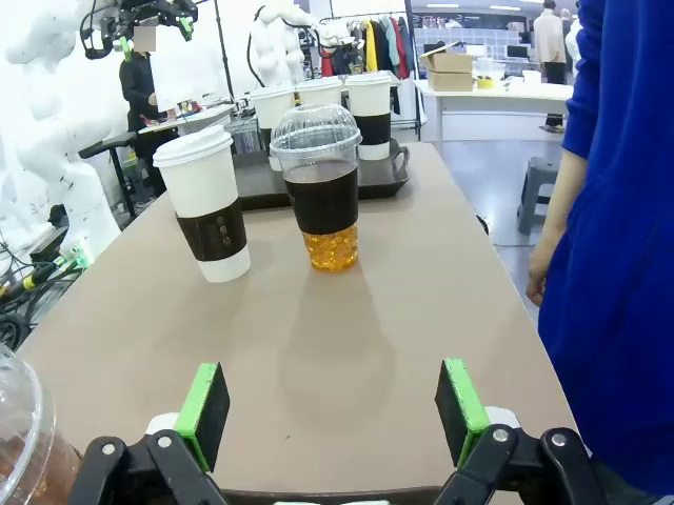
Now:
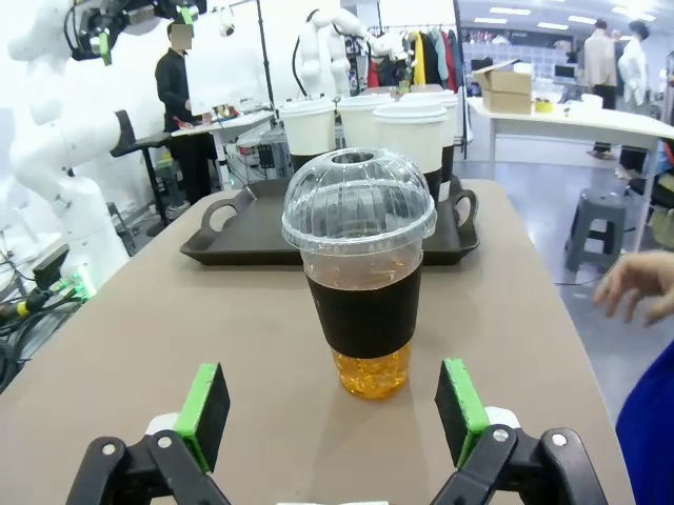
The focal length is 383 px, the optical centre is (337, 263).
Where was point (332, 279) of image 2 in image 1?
[301, 177]
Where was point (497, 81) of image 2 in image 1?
[440, 62]
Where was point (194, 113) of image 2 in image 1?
[159, 109]
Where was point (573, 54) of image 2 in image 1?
[526, 34]
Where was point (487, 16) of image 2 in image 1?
[438, 2]
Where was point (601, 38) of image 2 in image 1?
[550, 17]
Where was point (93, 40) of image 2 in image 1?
[114, 42]
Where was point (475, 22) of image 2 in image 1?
[427, 7]
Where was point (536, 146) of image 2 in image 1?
[488, 124]
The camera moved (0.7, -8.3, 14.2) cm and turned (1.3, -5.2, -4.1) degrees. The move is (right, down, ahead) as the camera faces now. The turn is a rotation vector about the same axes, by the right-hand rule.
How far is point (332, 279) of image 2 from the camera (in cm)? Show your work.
Same point in image 1: (301, 177)
Lens distortion: small
Without the rotation = (301, 177) rotated by (-1.3, 5.2, 4.1) degrees = (342, 185)
Disparity in y = 185 − 279 = -94 px
Pixels from centre = 185 − 263 = -78 px
Depth = (focal length × move down − pixels from centre × move ahead) ÷ disparity = (383 × (-8.3) − (-78) × 14.2) ÷ (-94) = (-3178.9 − (-1107.6)) ÷ (-94) = -2071.3 ÷ (-94) = 22.0 cm
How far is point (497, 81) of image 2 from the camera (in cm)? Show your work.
Same point in image 1: (440, 62)
Lens distortion: too large to triangulate
Depth ≈ 133.8 cm
